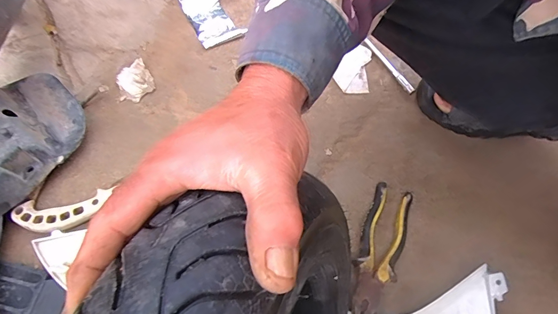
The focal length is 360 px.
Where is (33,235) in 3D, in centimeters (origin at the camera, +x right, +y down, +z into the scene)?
(-33.5, 10.8, 49.4)

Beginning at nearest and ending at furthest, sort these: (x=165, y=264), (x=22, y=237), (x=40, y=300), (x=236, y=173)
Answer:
(x=165, y=264)
(x=236, y=173)
(x=40, y=300)
(x=22, y=237)

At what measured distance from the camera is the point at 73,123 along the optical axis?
0.532 meters

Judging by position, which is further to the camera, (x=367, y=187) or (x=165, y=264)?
(x=367, y=187)

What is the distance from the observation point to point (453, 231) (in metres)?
0.499

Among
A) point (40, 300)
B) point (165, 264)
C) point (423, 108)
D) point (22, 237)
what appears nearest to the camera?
point (165, 264)

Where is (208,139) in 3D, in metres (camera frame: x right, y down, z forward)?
(-0.037, -0.009, 0.189)

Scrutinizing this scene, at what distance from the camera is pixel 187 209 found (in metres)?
0.177

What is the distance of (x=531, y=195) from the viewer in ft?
1.777

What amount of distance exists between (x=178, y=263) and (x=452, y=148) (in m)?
0.504

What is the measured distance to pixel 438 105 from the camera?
559 millimetres

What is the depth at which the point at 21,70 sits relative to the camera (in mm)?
589

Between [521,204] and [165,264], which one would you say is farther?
[521,204]

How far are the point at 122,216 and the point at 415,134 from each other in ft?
1.565

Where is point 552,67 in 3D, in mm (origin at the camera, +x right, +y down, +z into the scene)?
(318, -104, 420)

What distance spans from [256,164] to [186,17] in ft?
1.896

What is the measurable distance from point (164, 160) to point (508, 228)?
51.5 centimetres

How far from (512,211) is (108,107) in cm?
63.9

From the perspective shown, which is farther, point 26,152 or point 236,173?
point 26,152

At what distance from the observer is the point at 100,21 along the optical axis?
645mm

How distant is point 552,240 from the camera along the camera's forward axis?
51.2 centimetres

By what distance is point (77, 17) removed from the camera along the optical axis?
25.27 inches

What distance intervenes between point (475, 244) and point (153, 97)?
0.529 meters
